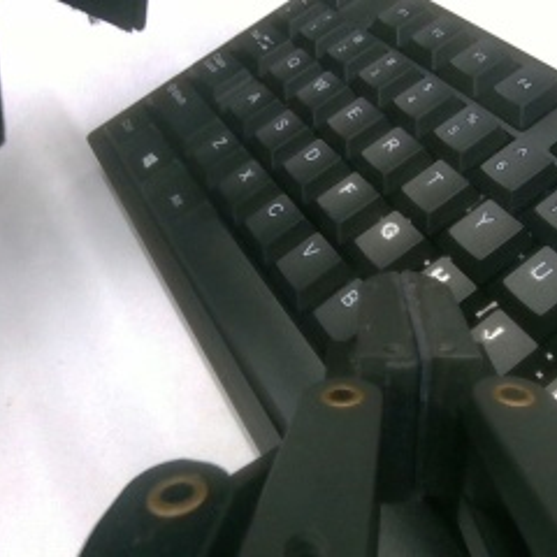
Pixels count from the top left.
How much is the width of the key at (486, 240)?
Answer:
~17 mm
